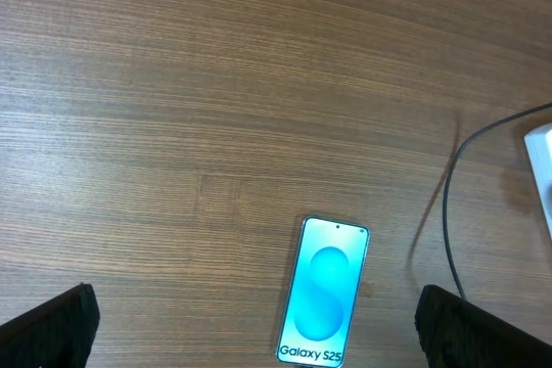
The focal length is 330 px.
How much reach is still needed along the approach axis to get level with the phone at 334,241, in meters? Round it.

0.20

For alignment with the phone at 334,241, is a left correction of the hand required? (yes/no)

No.

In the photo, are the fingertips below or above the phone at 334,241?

Below.

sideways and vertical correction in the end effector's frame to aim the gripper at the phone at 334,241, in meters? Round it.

right: 0.07, down: 0.12

